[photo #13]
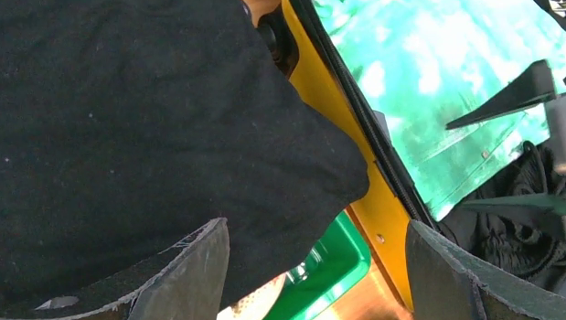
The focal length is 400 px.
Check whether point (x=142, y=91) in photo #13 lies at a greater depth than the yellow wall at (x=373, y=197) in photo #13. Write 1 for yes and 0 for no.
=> 0
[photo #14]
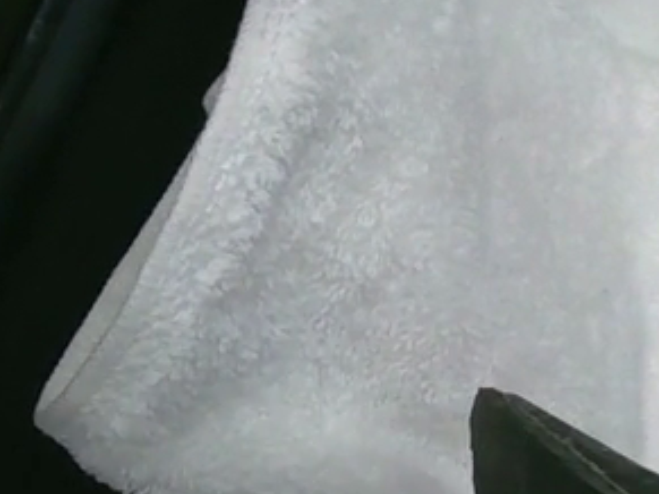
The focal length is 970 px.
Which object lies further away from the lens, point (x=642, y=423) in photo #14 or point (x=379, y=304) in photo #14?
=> point (x=642, y=423) in photo #14
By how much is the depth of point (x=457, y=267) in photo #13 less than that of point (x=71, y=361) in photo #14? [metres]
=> 0.057
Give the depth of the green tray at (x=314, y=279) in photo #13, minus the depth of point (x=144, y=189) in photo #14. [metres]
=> 0.126
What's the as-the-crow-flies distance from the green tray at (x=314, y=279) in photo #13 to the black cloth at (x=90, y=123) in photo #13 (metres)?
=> 0.186
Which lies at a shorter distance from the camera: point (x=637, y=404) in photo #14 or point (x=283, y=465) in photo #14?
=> point (x=283, y=465) in photo #14
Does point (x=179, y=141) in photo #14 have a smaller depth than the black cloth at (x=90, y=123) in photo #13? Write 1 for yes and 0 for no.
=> 1
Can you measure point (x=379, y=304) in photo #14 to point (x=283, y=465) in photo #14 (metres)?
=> 0.030
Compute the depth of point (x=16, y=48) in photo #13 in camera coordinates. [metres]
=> 0.210
